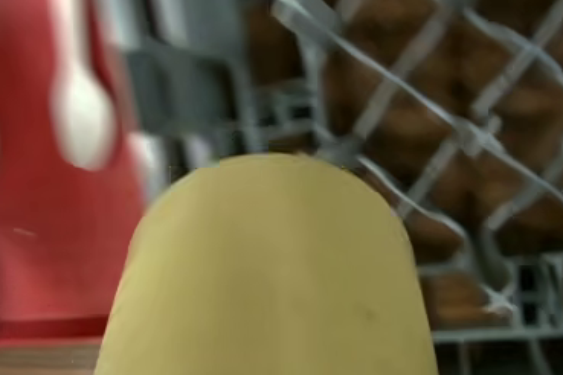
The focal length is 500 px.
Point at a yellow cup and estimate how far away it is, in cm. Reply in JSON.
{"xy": [272, 355], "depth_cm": 7.0}
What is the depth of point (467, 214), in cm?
23.7
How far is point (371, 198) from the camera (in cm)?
10.0
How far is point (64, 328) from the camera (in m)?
0.332
